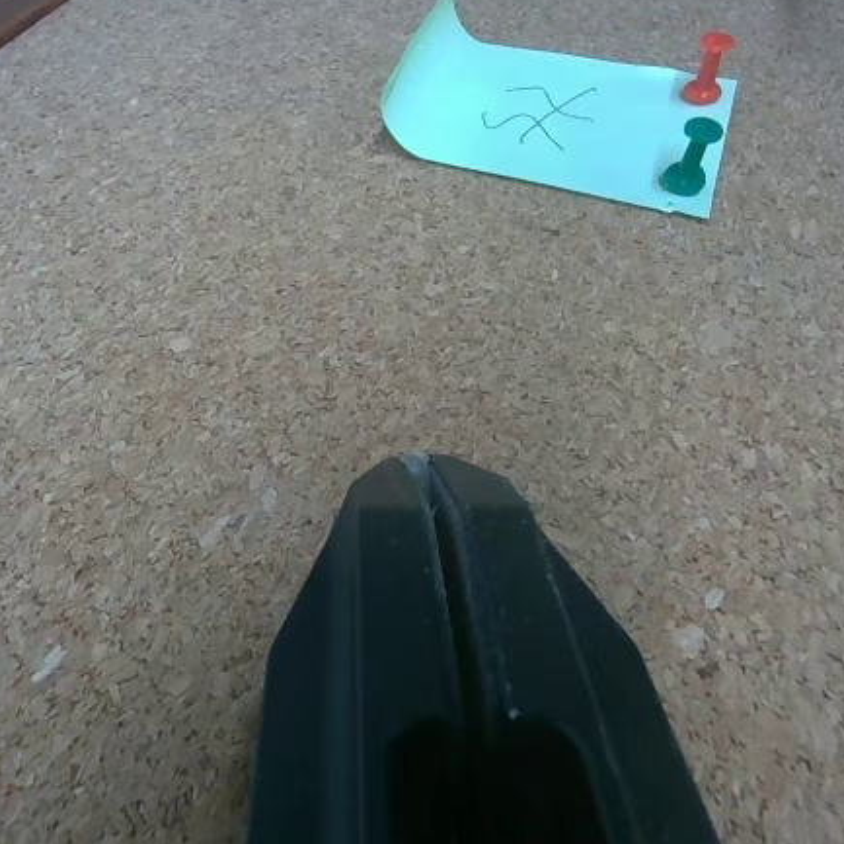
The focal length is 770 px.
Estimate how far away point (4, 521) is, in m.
0.105
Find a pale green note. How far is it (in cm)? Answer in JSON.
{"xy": [548, 117], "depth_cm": 16.4}
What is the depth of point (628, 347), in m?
0.123
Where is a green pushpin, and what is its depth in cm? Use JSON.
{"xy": [683, 176], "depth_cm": 14.6}
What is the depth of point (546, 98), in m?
0.169
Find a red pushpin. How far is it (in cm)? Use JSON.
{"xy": [704, 88], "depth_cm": 16.4}
